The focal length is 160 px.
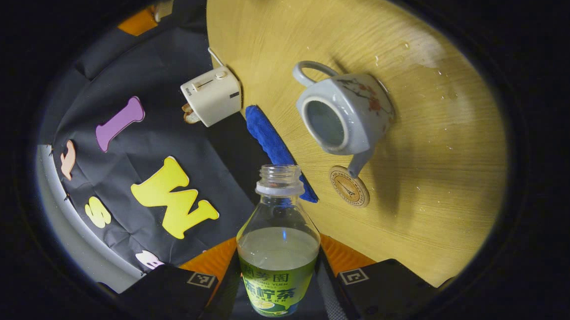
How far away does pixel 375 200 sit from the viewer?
0.181 m

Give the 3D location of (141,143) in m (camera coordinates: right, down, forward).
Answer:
(-0.541, -0.083, 0.409)

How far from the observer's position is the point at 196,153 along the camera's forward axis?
0.496 m

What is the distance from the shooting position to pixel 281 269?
7.5 centimetres

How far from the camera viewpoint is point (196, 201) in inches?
19.60

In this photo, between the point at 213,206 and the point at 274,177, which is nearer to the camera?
the point at 274,177

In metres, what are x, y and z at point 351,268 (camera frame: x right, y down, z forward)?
(0.043, 0.074, 0.068)

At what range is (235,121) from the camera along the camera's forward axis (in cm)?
54.7

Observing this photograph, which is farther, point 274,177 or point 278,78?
point 278,78

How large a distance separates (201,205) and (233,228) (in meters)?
0.164

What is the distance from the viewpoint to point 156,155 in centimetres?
44.1

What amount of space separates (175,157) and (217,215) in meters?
0.298

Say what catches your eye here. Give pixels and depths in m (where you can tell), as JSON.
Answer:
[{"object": "light wooden table", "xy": [428, 161]}, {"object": "folded blue cloth", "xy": [269, 136]}, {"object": "round cork-coloured coaster", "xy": [349, 186]}, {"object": "green label", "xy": [277, 287], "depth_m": 0.073}]

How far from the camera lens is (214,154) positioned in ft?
1.700

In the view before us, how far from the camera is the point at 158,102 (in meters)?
0.420

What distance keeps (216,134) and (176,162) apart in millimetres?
192

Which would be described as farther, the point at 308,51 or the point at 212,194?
the point at 212,194

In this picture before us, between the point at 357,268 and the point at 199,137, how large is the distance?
58.0 centimetres
